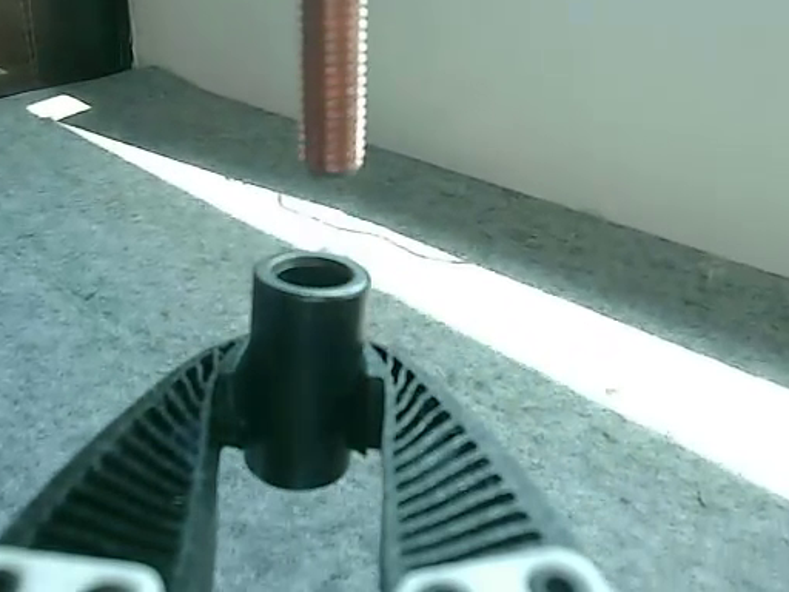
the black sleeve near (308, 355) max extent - 3.9 cm
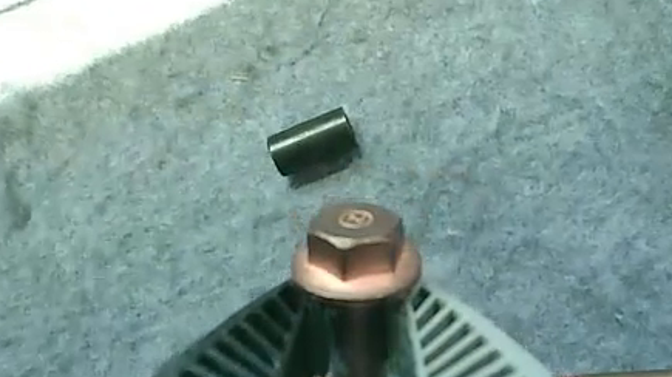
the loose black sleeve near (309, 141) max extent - 3.5 cm
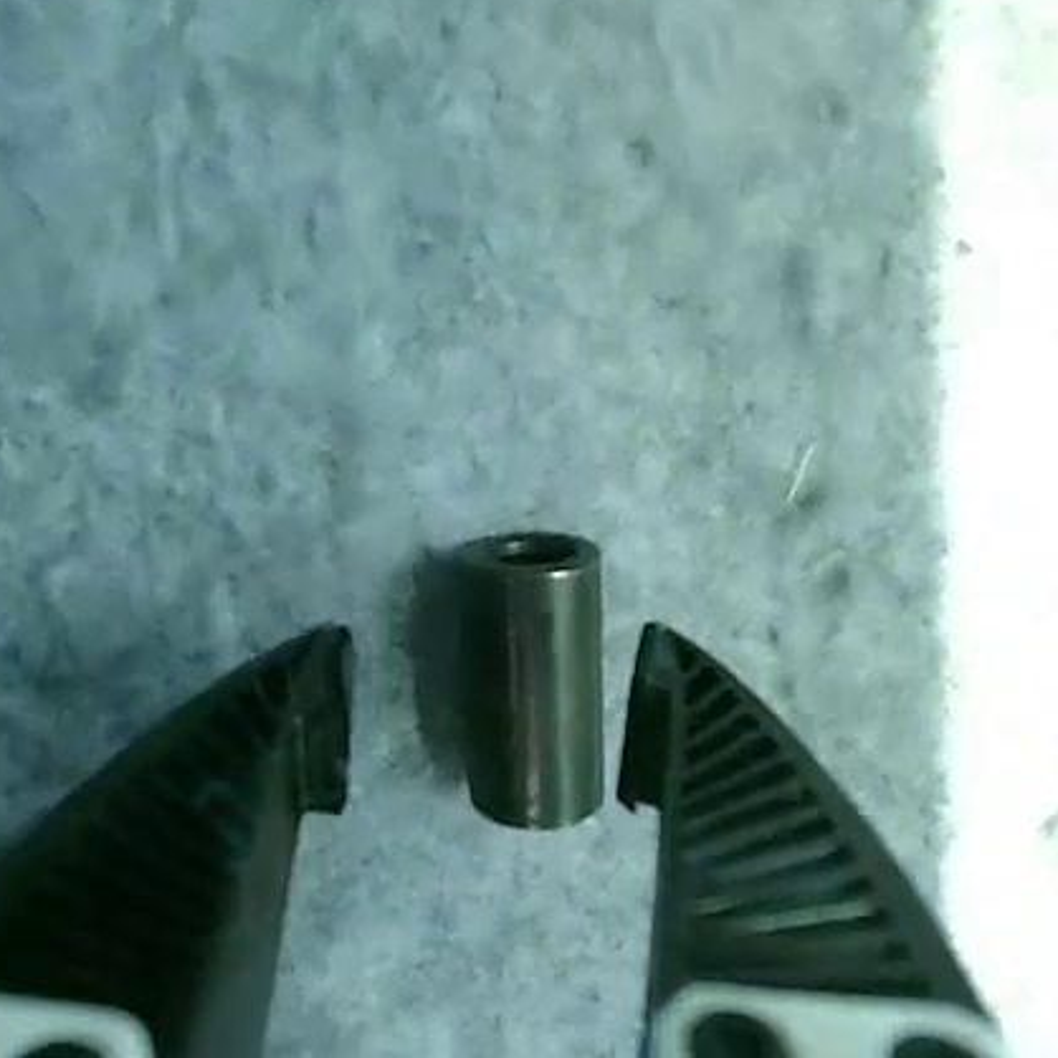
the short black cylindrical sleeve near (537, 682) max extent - 3.8 cm
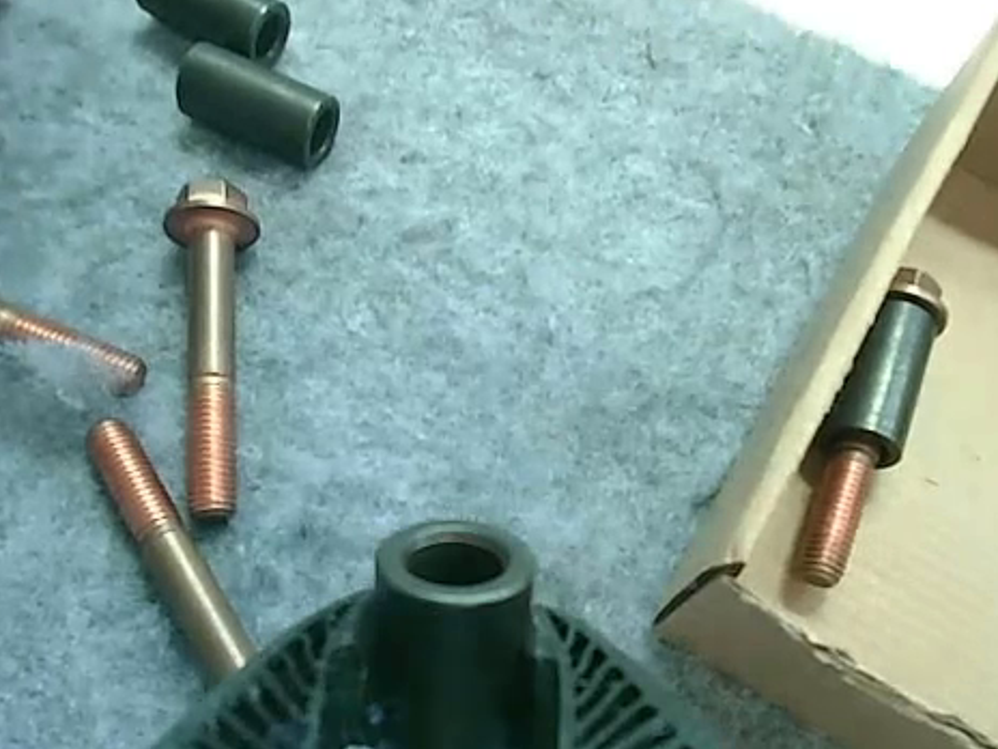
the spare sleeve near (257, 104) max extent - 3.8 cm
